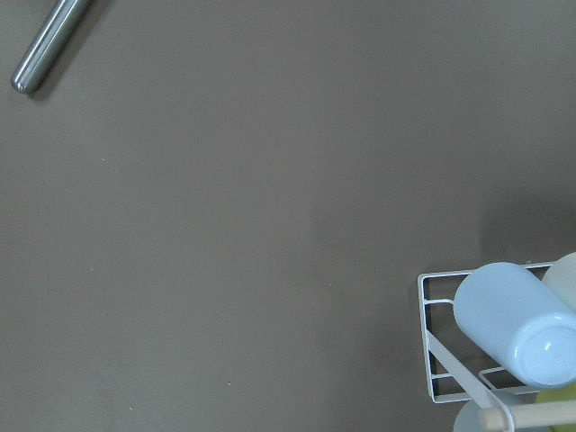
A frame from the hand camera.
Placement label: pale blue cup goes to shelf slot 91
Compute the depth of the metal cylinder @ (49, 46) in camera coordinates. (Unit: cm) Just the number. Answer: 43.3
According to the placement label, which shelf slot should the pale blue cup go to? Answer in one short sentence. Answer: The pale blue cup should go to shelf slot 91.
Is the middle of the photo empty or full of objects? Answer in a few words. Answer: Empty, just bare surface
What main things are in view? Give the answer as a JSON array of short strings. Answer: ["grey surface", "shiny metal rod", "white wire rack", "pale blue cup"]
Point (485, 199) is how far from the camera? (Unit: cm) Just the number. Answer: 43.6
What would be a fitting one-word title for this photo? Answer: Tabletop
